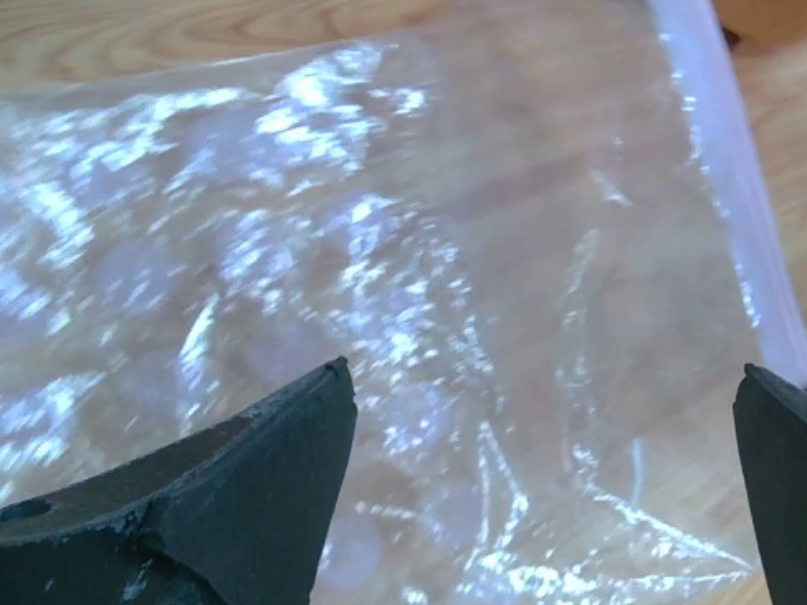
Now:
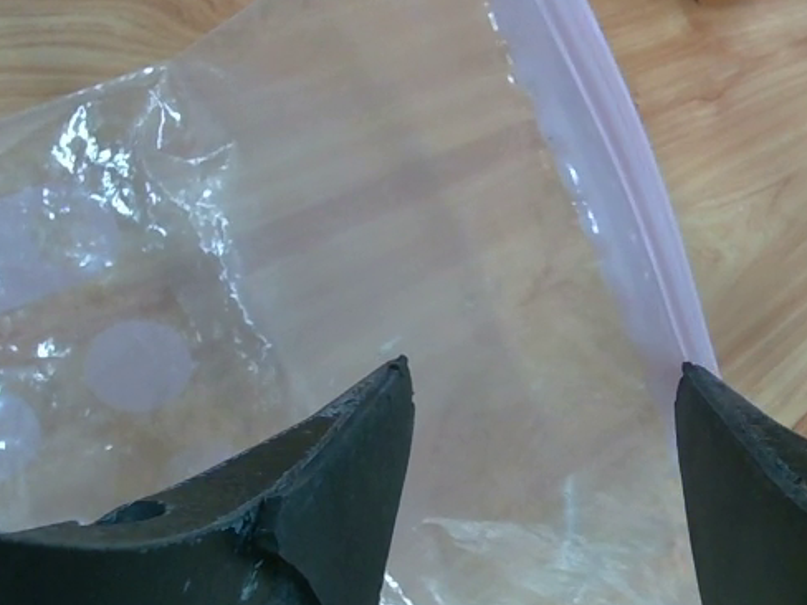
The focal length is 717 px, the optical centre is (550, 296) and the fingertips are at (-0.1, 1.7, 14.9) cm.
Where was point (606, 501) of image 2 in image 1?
[669, 462]
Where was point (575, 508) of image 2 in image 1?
[643, 467]
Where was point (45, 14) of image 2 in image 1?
[243, 55]
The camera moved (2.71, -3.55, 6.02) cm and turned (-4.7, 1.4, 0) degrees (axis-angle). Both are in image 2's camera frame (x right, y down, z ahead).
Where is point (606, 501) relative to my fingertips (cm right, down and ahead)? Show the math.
Same point in image 1: (669, 462)
Lens distortion: small
Corrected for the turn = (669, 462) rotated by (4.7, -1.4, 0) degrees = (649, 401)
Disparity in y = 401 - 501 = -100 px
Pixels from centre = 401 - 296 = 105 px
Depth = (focal length * move down - pixels from centre * move ahead) / disparity = (717 * (-3.55) - 105 * 6.02) / (-100) = (-2545.35 - 632.1) / (-100) = -3177.45 / (-100) = 31.8 cm
Right of the camera = (x - centre x) * depth / focal length = (606 - 550) * 31.8 / 717 = 2.5 cm
Down from the camera = (y - centre y) * depth / focal length = (501 - 296) * 31.8 / 717 = 9.1 cm
From the fingertips = (right, down, depth) - fingertips = (2.5, 9.1, 31.8) - (-0.1, 1.7, 14.9) = (2.6, 7.4, 16.9) cm
Would closing now pinch that exact spot? no
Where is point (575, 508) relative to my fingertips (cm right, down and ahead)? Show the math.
Same point in image 1: (643, 467)
Lens distortion: small
Corrected for the turn = (643, 467) rotated by (4.7, -1.4, 0) degrees = (624, 406)
Disparity in y = 406 - 508 = -102 px
Pixels from centre = 406 - 296 = 110 px
Depth = (focal length * move down - pixels from centre * move ahead) / disparity = (717 * (-3.55) - 110 * 6.02) / (-102) = (-2545.35 - 662.2) / (-102) = -3207.55 / (-102) = 31.4 cm
Right of the camera = (x - centre x) * depth / focal length = (575 - 550) * 31.4 / 717 = 1.1 cm
Down from the camera = (y - centre y) * depth / focal length = (508 - 296) * 31.4 / 717 = 9.3 cm
From the fingertips = (right, down, depth) - fingertips = (1.1, 9.3, 31.4) - (-0.1, 1.7, 14.9) = (1.2, 7.6, 16.5) cm
Would closing now pinch that exact spot? no
